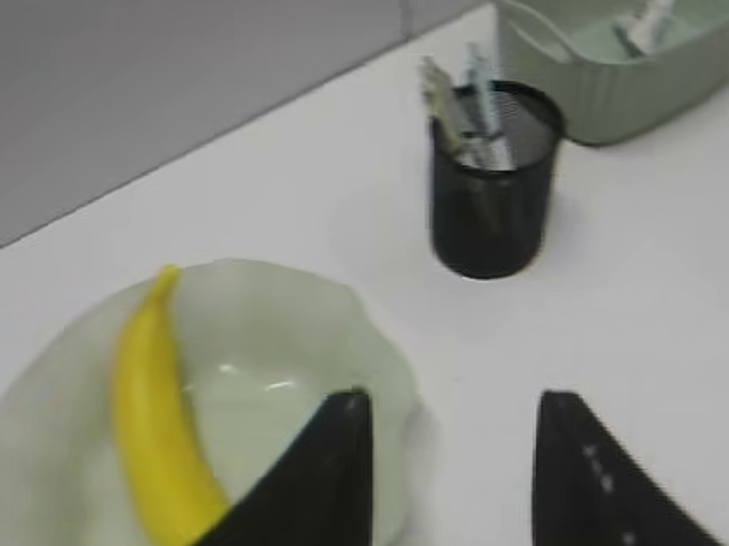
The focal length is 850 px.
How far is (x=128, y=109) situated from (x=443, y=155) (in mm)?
232

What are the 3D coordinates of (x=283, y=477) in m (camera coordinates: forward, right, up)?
(0.094, -0.009, -0.022)

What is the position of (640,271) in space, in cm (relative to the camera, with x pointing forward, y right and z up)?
(53.6, 17.8, 0.1)

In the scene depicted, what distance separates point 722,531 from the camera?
0.430 m

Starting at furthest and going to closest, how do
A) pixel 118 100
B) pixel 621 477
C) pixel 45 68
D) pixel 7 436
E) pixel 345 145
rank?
pixel 345 145
pixel 118 100
pixel 45 68
pixel 7 436
pixel 621 477

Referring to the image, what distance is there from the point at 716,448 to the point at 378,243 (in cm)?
24.4

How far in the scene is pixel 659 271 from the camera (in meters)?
0.535

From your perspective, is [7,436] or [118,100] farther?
[118,100]

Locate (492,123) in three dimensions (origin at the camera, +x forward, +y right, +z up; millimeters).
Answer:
(519, 79, 93)

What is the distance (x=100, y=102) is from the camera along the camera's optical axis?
22.28 inches

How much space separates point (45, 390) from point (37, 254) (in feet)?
0.513

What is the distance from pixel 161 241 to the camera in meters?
0.587

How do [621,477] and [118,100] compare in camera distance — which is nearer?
[621,477]

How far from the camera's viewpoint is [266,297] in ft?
1.619

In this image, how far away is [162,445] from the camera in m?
0.445

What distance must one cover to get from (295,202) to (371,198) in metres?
0.053

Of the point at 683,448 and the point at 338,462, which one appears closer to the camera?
the point at 338,462

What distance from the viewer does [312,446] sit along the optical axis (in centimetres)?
10.1

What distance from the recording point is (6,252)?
0.591 meters

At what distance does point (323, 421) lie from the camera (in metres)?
0.108

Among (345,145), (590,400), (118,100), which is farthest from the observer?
(345,145)

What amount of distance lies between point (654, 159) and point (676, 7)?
0.178 m

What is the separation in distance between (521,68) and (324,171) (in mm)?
162
